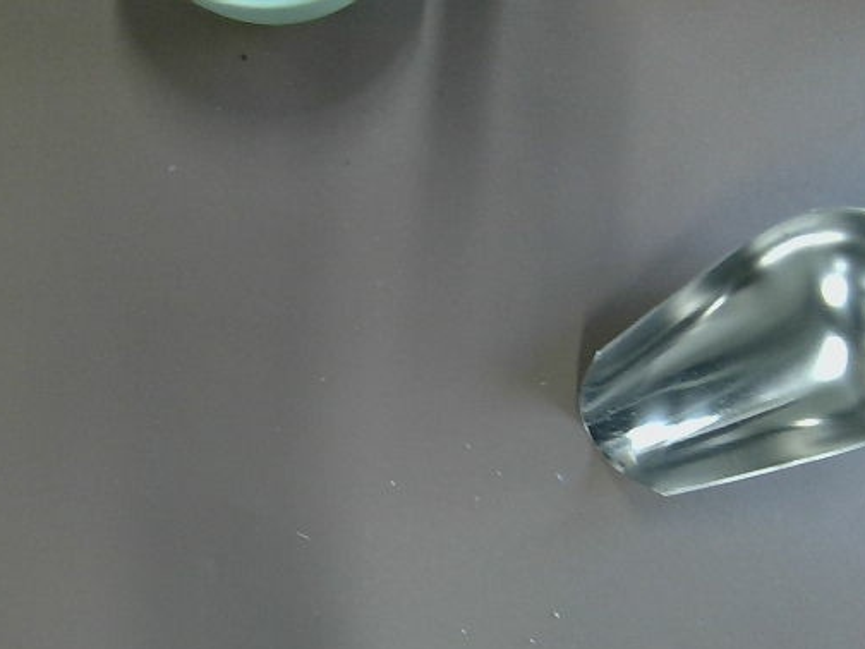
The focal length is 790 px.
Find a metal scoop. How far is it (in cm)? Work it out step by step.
Pixel: (764, 352)
Opposite edges: (717, 263), (833, 456)
Size in the image = √((833 − 717)² + (456 − 263)²) = 225 px
True size ≈ 9.6 cm
Depth = focal length × true size / size in the image = 790 × 9.6 / 225 = 33.7 cm
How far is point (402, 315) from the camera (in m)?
0.355
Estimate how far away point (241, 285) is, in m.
0.354
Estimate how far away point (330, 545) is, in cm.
35.8
